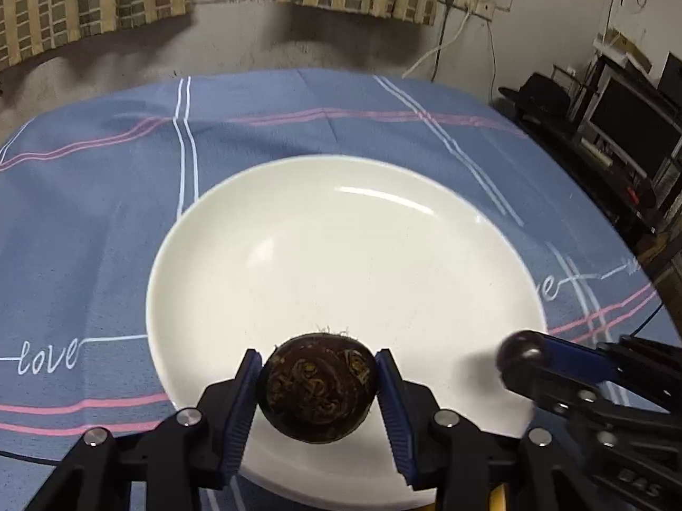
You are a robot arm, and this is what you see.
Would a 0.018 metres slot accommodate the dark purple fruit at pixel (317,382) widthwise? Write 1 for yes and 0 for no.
0
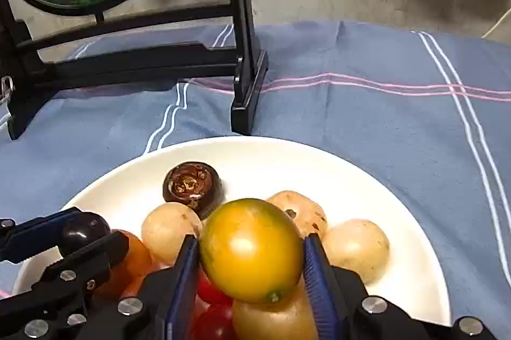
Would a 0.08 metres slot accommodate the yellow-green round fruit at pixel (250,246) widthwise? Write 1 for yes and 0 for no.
1
